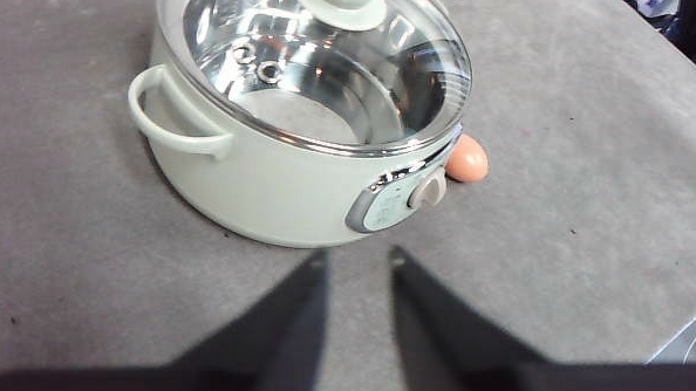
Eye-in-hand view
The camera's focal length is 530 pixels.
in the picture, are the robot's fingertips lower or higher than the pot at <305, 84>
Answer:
In the picture, the robot's fingertips appear lower than the pot at <305, 84>.
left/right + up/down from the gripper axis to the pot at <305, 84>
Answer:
The in-plane displacement from the gripper axis to the pot at <305, 84> amounts to 5.3 cm to the left and 4.6 cm down.
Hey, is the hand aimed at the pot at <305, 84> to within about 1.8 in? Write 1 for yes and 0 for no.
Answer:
0
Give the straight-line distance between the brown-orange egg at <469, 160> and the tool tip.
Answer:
It measures 40.4 cm.
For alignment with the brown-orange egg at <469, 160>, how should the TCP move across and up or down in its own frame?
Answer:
It's 10.8 cm to the right and 11.5 cm down in the gripper's frame.
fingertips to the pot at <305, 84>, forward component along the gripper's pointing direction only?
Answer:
Looks like 40.2 cm.
